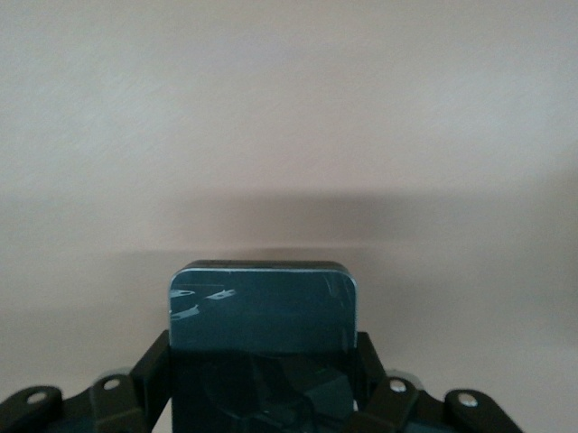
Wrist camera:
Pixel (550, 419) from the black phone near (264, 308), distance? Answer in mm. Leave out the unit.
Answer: 256
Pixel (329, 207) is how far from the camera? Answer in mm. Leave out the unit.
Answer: 210
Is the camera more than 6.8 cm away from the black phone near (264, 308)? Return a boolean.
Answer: True
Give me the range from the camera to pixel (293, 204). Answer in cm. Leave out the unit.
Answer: 20.8
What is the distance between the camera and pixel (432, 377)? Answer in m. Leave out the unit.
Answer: 0.237
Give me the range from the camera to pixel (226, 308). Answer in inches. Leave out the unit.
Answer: 5.3
